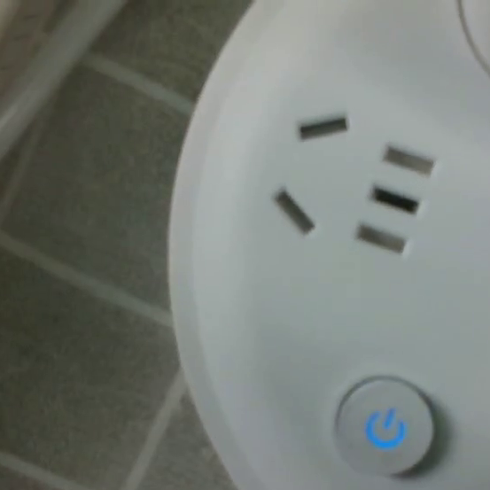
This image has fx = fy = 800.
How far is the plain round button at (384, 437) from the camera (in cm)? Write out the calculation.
Real size ≈ 1.5 cm
Edge pixels: (384, 377), (384, 475)
Size in the image = 475 − 377 = 98 px
Distance = focal length × real size / size in the image = 800 × 1.5 / 98 = 12.2 cm
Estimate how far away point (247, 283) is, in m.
0.13
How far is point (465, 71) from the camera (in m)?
0.12
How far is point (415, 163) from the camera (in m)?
0.12
